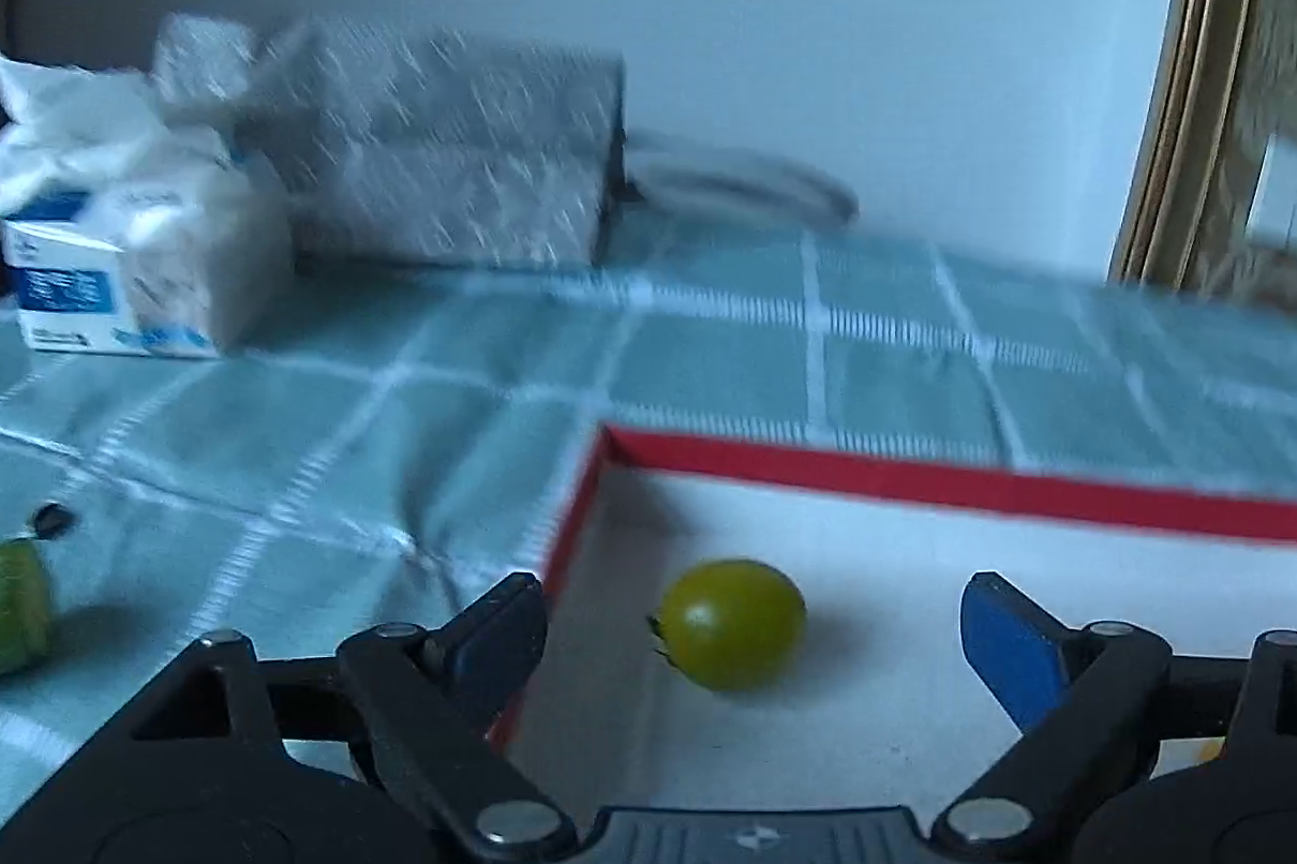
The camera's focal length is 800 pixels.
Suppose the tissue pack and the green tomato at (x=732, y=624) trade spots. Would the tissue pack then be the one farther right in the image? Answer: yes
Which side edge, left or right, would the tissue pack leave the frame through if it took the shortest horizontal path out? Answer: left
